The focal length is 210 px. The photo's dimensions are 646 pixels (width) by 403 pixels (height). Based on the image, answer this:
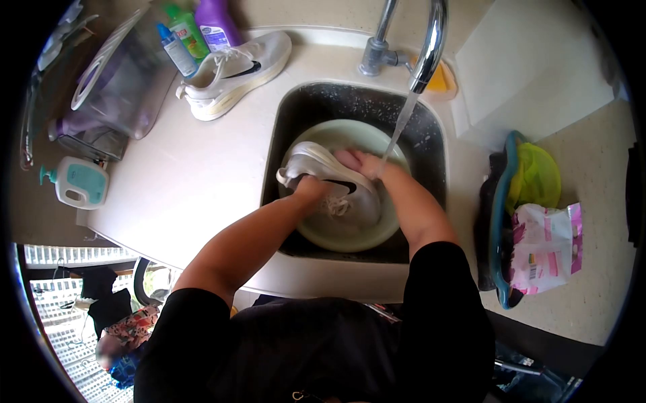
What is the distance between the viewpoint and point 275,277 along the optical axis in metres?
0.351

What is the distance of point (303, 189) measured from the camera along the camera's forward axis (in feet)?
1.261

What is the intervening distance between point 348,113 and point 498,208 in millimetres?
450

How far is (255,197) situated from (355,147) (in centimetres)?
31.9

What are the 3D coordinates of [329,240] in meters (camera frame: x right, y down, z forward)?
(0.009, 0.107, 0.474)

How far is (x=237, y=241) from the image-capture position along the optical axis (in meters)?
0.260

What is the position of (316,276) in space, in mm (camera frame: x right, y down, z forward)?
(-16, 146, 348)

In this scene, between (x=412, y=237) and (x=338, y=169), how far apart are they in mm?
220

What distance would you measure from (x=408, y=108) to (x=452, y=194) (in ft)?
0.831

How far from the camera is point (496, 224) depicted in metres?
0.281

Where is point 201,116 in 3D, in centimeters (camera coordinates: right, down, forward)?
(-26.6, -16.7, 36.3)

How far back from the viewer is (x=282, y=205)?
33.0 centimetres

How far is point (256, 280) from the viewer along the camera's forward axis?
34.8 cm

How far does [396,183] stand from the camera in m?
0.386

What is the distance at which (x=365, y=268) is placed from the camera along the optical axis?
352 mm

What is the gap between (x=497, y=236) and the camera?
0.897 feet

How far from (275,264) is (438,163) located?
16.81 inches

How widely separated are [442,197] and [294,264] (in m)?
0.348
